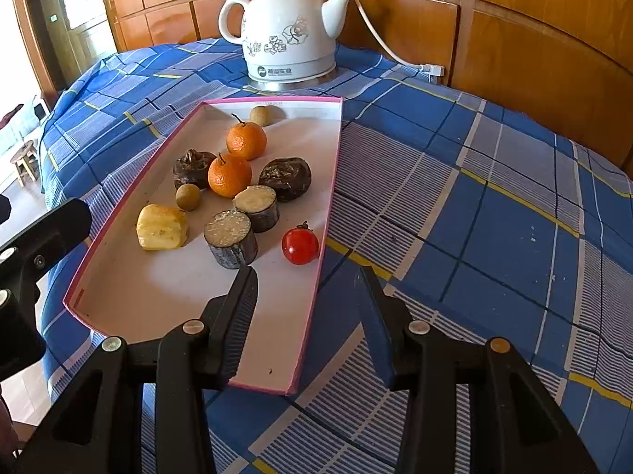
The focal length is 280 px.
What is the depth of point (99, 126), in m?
0.426
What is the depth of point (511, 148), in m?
0.294
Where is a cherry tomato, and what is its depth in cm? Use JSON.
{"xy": [300, 245], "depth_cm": 19.1}
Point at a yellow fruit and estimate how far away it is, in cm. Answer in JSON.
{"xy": [162, 228], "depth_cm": 20.7}
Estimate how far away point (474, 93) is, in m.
0.412
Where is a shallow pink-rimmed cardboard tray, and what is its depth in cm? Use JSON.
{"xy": [128, 292], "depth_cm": 18.7}
